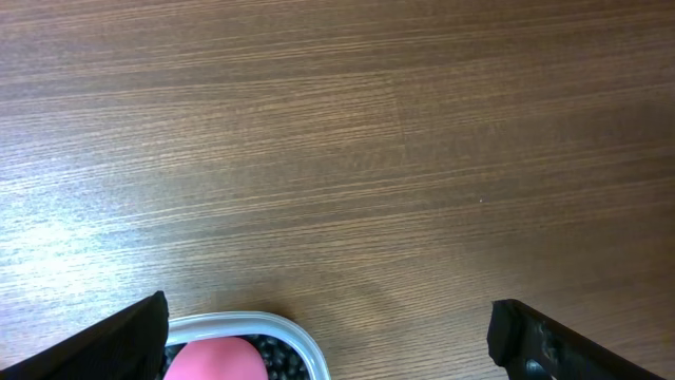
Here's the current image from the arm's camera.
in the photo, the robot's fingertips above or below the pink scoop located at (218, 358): above
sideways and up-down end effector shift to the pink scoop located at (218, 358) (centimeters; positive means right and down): (-7, 10)
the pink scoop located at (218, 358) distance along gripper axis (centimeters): 7
